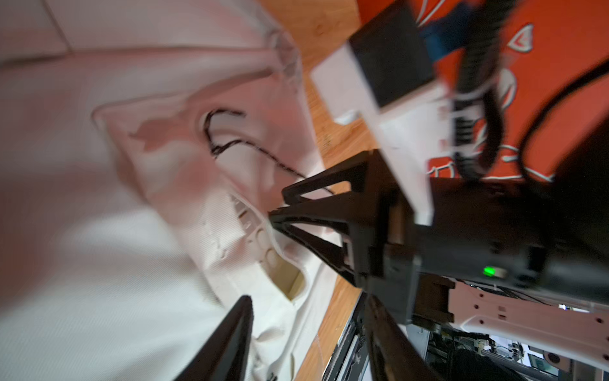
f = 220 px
Compute the norm of the vector from the spot at pixel (85, 134) to the spot at pixel (233, 130).
a: 8.6 centimeters
b: 15.3 centimeters

a

Q: distance between the spot at pixel (283, 166) and the spot at pixel (205, 355)?
a: 16.1 centimeters
b: 10.8 centimeters

a

which one is more distant the spot at pixel (388, 264) or the spot at pixel (233, 130)
a: the spot at pixel (233, 130)
b: the spot at pixel (388, 264)

a

Tell me how far into the scene the spot at pixel (283, 166) sits, measured from the camera.
a: 21.1 centimeters
b: 12.3 centimeters

a

the spot at pixel (205, 355) or the spot at pixel (70, 169) nearer to camera
a: the spot at pixel (70, 169)
b: the spot at pixel (205, 355)

b

